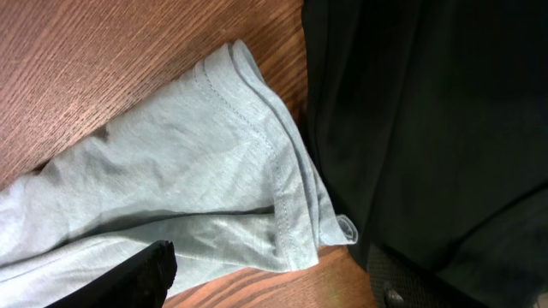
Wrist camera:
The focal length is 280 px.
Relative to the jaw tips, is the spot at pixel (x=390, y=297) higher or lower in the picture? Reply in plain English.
The spot at pixel (x=390, y=297) is lower in the picture.
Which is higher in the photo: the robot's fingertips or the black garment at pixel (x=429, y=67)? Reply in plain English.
In the photo, the black garment at pixel (x=429, y=67) appears higher than the robot's fingertips.
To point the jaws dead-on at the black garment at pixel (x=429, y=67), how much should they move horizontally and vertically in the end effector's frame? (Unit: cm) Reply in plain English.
The move is 8.4 cm to the right and 5.2 cm up.
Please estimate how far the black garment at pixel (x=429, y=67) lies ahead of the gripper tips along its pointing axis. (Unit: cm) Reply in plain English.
Still 8.2 cm.
